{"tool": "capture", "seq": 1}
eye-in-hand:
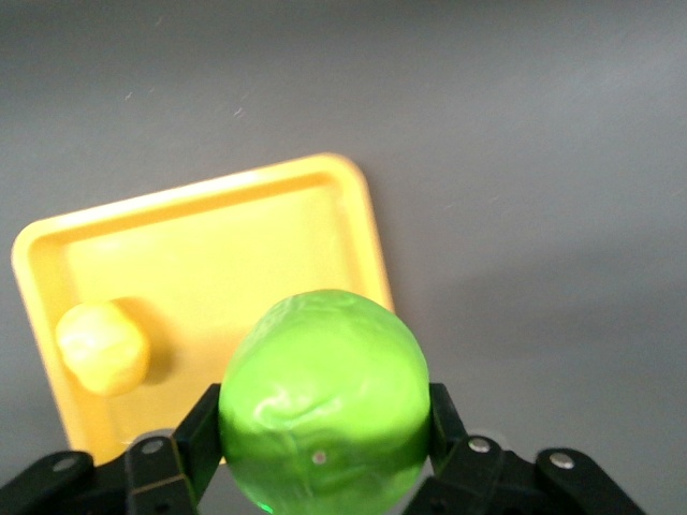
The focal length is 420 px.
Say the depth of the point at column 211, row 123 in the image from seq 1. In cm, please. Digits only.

38.5

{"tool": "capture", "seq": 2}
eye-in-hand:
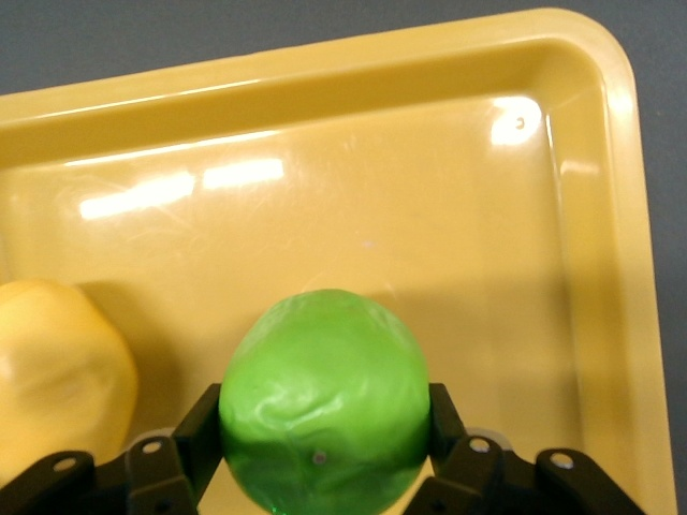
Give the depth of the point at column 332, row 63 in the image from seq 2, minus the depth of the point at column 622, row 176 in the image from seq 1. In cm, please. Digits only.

-21.3

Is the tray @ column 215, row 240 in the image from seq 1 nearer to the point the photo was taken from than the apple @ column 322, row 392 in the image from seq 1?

no

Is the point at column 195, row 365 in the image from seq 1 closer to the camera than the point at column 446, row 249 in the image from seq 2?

no

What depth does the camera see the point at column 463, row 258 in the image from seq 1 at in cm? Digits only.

39.4

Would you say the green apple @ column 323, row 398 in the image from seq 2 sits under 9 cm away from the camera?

no

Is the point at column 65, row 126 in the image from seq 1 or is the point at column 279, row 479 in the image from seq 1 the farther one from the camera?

point at column 65, row 126 in the image from seq 1

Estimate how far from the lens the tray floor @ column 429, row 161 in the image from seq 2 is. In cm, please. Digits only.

19.8

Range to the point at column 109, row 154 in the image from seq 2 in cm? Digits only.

20.5

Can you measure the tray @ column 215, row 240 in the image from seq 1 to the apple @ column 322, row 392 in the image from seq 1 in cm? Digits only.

29.8

